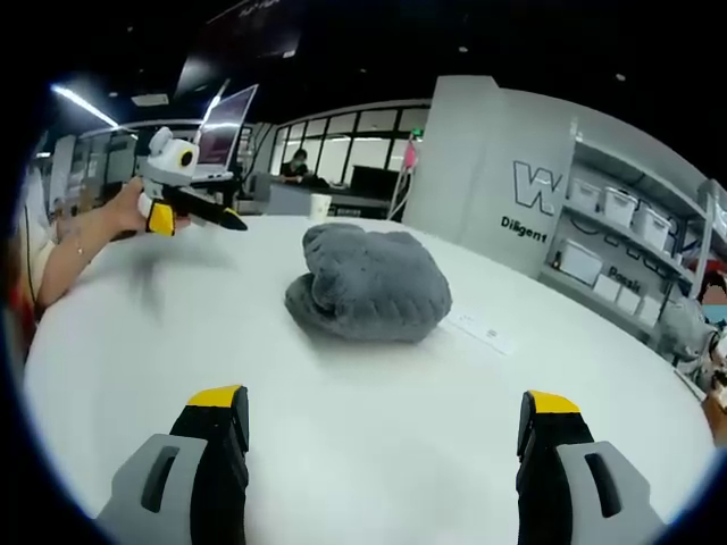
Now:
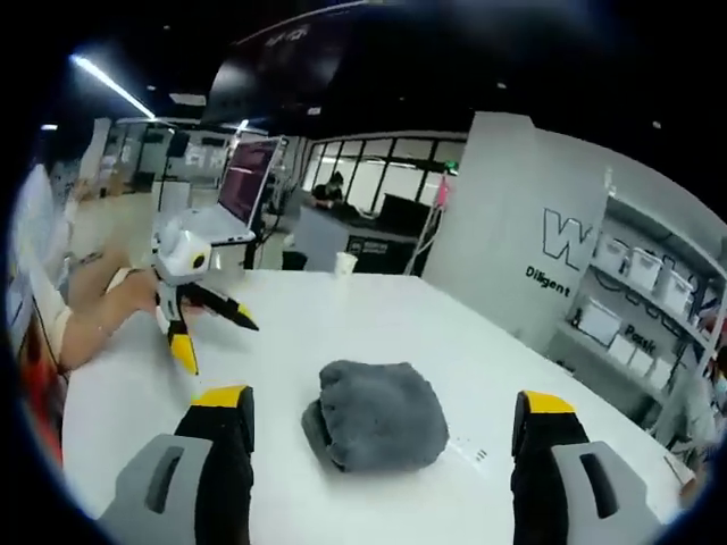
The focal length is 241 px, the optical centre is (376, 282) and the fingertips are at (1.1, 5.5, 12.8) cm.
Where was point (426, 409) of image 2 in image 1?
[424, 260]
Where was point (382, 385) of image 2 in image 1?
[374, 239]
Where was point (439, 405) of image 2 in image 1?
[436, 266]
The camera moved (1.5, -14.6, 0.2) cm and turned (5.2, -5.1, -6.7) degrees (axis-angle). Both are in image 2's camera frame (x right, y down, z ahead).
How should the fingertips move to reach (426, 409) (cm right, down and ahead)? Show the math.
In image 1: (424, 260)
Lens distortion: too large to triangulate
Estimated depth ≈ 24.8 cm
Right of the camera ≈ 5.8 cm
Down from the camera ≈ 14.7 cm
Offset = (right, down, depth) − fingertips = (5.8, 14.7, 24.8) − (1.1, 5.5, 12.8) = (4.7, 9.2, 12.0) cm
Between the fingers? no
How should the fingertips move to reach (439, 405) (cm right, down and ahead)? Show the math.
In image 1: (436, 266)
Lens distortion: too large to triangulate
Estimated depth ≈ 26.9 cm
Right of the camera ≈ 7.9 cm
Down from the camera ≈ 15.6 cm
Offset = (right, down, depth) − fingertips = (7.9, 15.6, 26.9) − (1.1, 5.5, 12.8) = (6.8, 10.1, 14.1) cm
Between the fingers? no
